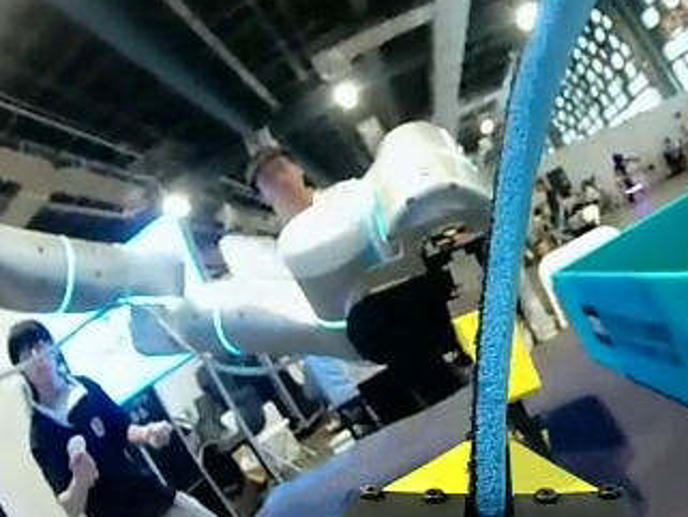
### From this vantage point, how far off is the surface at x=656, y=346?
32 cm

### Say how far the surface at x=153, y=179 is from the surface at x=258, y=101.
204 cm

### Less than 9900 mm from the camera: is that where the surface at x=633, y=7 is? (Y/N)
Y

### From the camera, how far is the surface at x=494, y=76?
735 cm

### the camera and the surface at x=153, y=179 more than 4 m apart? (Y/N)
Y

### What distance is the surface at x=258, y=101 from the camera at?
669 cm

